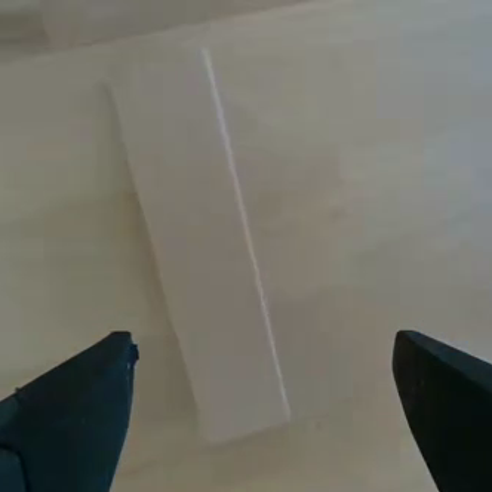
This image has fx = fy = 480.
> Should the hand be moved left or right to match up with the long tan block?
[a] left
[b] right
[a] left
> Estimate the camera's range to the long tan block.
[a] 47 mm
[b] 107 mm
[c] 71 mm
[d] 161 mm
[d] 161 mm
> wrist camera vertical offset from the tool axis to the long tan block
Up: 9 mm.
